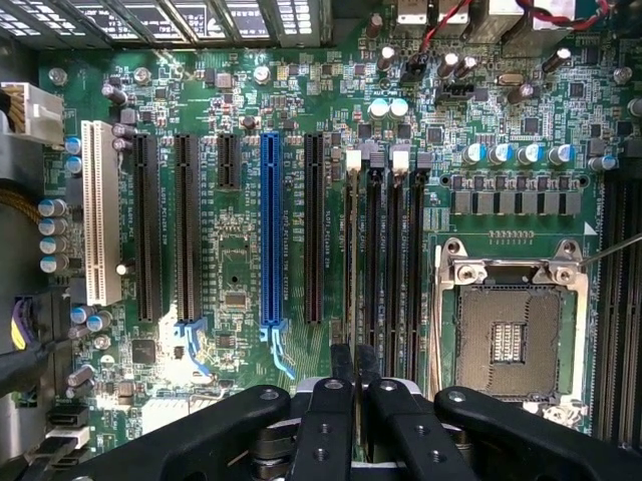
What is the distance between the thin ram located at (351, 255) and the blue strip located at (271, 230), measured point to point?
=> 4.0 cm.
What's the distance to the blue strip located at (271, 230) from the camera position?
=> 18.9 cm.
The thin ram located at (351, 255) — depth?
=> 18.7 cm.
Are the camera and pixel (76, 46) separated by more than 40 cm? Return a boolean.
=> False
